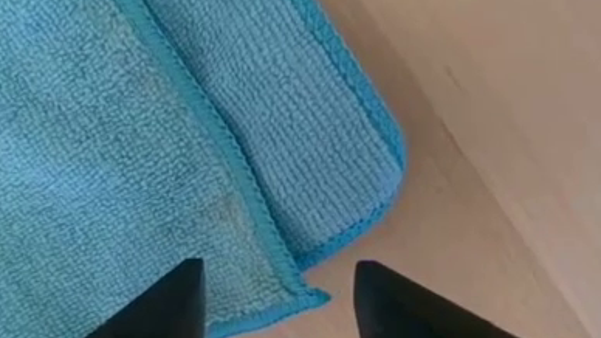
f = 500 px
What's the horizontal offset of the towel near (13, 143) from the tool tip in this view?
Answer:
Around 7.7cm to the left.
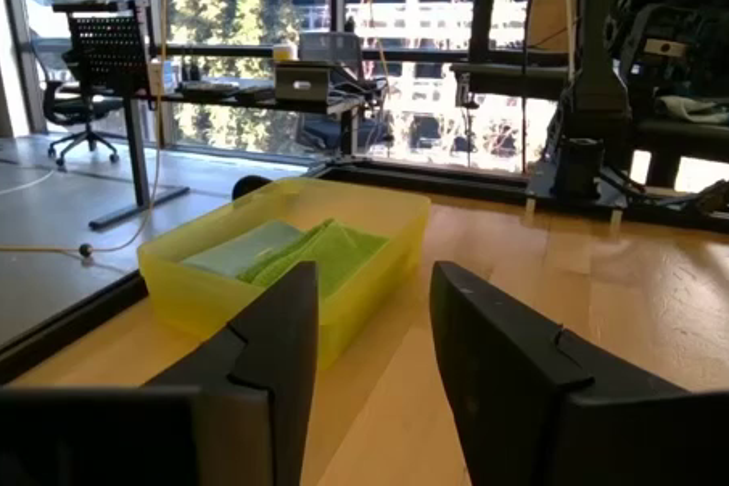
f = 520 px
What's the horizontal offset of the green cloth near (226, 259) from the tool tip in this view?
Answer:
Around 11.1cm to the left.
